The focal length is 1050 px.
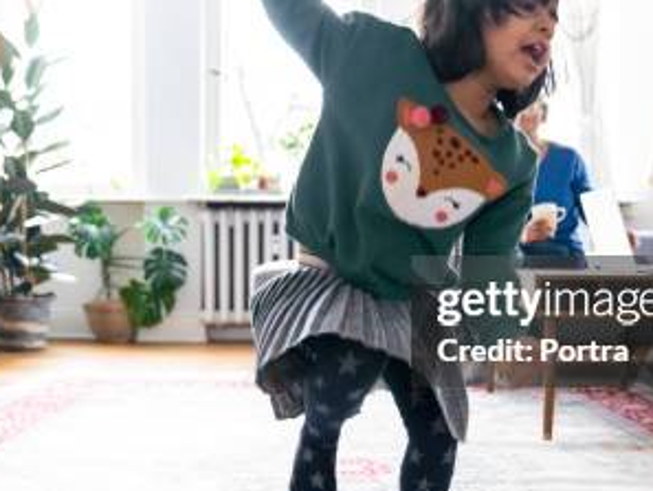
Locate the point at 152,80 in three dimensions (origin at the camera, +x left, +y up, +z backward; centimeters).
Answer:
(94, 89, -558)

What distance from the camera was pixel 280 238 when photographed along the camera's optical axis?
542 cm

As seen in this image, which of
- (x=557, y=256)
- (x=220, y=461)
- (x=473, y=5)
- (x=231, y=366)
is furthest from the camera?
(x=231, y=366)

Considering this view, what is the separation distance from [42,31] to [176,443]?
146 inches

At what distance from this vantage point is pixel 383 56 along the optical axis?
1.41m

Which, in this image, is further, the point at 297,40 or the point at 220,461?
the point at 220,461

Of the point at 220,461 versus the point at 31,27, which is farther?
the point at 31,27

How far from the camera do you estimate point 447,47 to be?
4.60 feet

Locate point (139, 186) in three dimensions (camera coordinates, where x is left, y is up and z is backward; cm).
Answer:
(102, 32, -565)

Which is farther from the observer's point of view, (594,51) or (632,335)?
(594,51)

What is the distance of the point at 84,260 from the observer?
5553 mm

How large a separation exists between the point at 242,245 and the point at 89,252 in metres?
0.79

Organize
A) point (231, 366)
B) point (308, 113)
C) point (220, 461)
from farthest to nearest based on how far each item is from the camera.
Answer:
point (308, 113), point (231, 366), point (220, 461)

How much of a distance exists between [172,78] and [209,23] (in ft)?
1.21

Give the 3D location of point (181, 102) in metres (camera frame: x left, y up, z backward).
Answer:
(0.78, 0.77, -5.59)

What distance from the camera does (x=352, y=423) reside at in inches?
118

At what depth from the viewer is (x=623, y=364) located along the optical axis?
394 centimetres

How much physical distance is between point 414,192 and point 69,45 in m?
4.79

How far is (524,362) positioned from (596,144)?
1797mm

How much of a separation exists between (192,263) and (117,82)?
113 cm

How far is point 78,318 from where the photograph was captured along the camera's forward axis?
5.61 m

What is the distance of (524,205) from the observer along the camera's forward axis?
4.97ft

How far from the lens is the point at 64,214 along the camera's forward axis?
5043 mm
